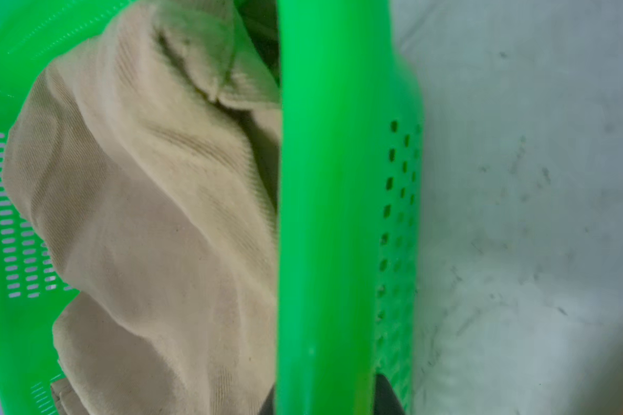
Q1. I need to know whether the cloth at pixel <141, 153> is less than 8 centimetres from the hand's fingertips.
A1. no

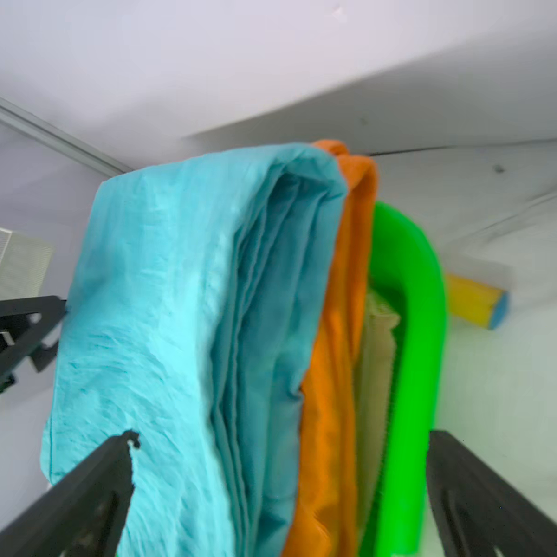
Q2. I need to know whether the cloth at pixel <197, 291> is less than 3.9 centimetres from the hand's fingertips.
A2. no

